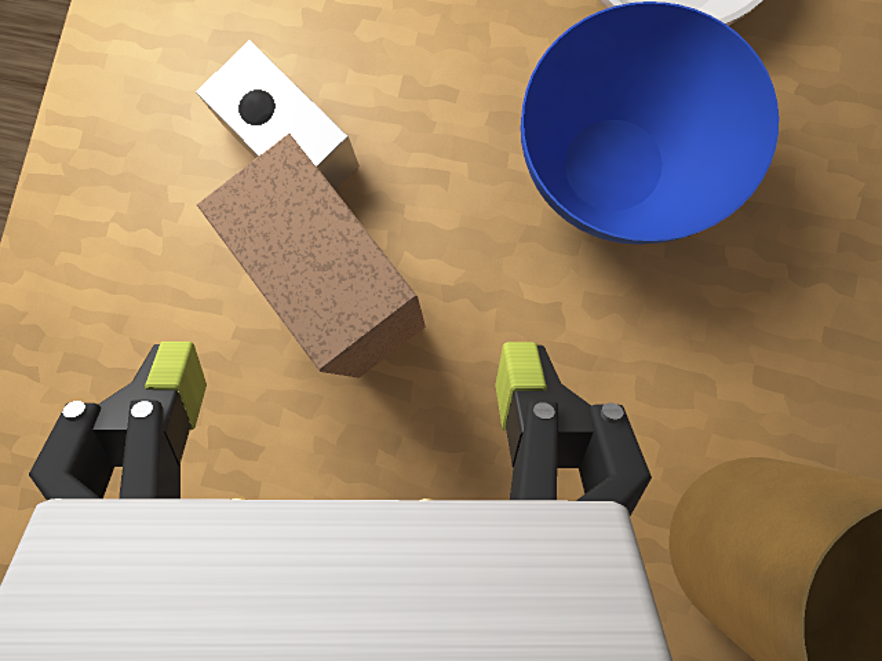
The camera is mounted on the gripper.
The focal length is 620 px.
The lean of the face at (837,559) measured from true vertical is 90°.
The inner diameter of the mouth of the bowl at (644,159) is 0.12 metres.
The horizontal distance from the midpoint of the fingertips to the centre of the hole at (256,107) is 0.16 metres.
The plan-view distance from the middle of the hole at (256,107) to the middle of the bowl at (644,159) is 0.20 metres.
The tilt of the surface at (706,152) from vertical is 35°.
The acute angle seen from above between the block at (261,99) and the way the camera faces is 43°.
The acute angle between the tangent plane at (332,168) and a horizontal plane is 90°.
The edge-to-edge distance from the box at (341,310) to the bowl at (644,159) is 0.08 metres.
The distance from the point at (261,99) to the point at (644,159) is 0.22 metres.
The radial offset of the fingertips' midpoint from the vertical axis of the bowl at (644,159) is 0.17 metres.
